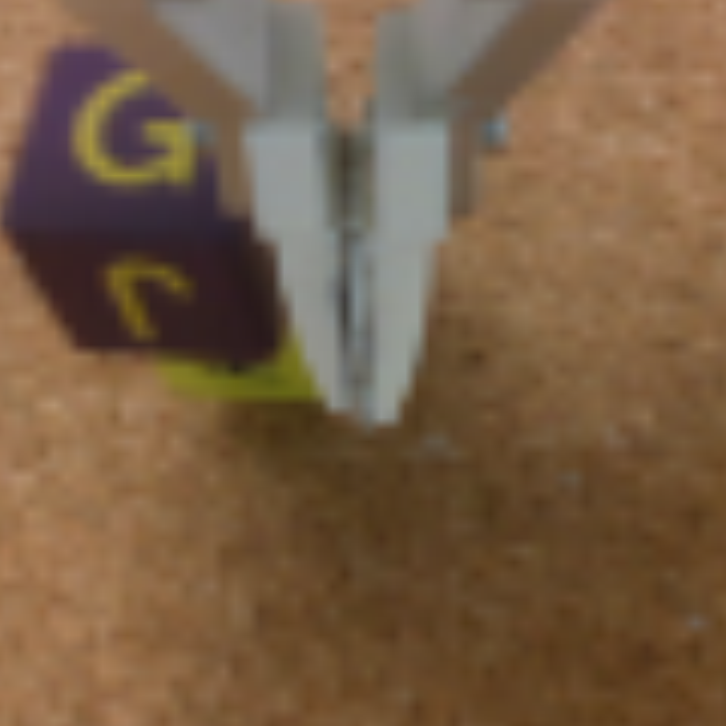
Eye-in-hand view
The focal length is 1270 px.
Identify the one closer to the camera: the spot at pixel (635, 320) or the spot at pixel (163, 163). The spot at pixel (163, 163).
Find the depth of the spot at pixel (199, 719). Around 8.4 inches.
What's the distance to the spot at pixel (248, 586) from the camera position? Around 8.8 inches.
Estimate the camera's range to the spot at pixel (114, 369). Around 9.8 inches.
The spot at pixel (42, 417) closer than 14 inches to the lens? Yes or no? Yes.
